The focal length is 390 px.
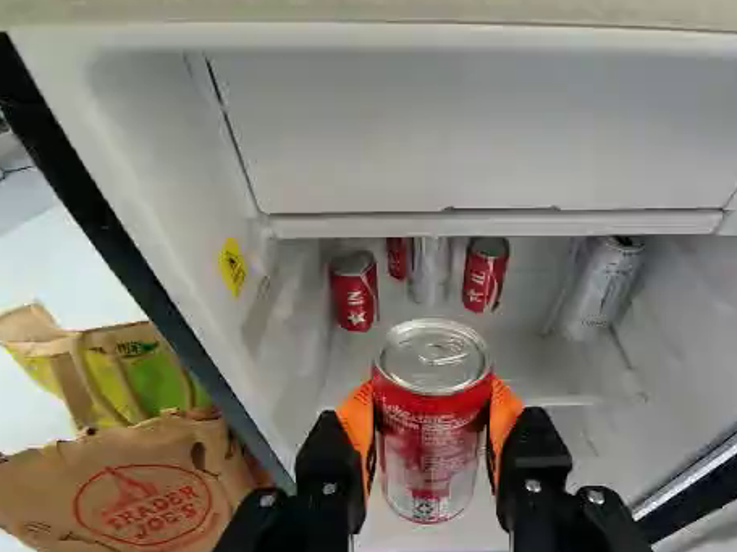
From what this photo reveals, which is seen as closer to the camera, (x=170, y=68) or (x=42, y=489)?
(x=170, y=68)

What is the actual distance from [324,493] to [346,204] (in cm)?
19.2

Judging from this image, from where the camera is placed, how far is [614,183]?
0.24 m

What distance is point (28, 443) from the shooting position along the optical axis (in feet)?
2.84

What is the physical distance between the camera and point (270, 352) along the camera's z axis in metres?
0.32

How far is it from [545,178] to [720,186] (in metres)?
0.12

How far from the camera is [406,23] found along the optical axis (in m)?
0.14

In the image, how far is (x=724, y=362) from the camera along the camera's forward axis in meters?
0.30

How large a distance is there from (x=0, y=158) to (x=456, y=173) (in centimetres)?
242.5

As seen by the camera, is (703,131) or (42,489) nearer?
(703,131)

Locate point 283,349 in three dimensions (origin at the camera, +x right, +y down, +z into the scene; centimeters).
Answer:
(-7.4, 6.6, 35.1)

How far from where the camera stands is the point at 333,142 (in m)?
0.24

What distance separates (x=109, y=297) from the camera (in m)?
1.20

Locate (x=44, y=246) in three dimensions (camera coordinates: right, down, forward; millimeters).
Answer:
(-1035, -84, 1428)

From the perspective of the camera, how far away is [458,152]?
0.789 ft

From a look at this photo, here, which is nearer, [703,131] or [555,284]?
[703,131]

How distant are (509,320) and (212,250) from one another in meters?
0.56

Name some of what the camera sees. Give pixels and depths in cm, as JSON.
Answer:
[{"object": "fridge", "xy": [493, 128], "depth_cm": 22.8}, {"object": "red drink can", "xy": [432, 441], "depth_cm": 16.2}, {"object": "brown paper bag", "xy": [123, 493], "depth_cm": 54.8}, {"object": "yellow-green bag", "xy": [130, 372], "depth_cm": 76.7}]
